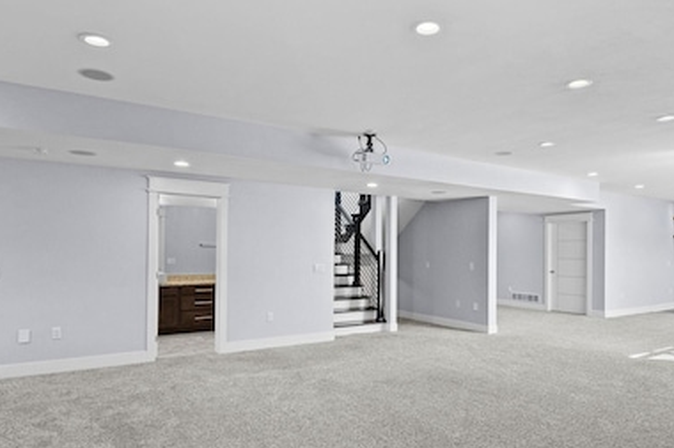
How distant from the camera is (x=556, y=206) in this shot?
9603 mm

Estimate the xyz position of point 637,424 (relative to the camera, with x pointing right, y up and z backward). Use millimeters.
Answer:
(2372, -1583, -3696)

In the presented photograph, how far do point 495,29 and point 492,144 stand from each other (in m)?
3.05

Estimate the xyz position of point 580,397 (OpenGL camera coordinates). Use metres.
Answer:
(2.28, -1.63, -4.42)

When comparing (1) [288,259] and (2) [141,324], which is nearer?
(2) [141,324]

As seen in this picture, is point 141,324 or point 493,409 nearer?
point 493,409

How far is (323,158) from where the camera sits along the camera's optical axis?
5565 millimetres

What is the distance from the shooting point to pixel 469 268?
28.3 feet

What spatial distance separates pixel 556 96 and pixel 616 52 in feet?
2.97

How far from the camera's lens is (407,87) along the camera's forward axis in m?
3.94

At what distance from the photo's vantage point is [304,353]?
21.2ft

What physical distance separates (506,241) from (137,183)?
8.93 m

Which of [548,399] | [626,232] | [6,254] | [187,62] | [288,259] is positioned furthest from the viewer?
[626,232]

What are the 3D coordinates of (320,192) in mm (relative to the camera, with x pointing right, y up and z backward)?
(-237, 458, -7357)

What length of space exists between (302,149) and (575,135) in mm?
2985

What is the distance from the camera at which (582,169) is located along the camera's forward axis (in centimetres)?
736

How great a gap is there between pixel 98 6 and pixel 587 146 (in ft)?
17.2

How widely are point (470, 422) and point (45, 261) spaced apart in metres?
4.75

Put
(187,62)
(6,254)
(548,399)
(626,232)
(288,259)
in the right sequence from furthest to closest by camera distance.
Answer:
(626,232)
(288,259)
(6,254)
(548,399)
(187,62)

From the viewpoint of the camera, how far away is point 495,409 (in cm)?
409

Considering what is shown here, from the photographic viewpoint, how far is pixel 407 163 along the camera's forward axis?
6.23m

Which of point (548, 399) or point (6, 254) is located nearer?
point (548, 399)

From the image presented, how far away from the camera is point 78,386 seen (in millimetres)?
4896
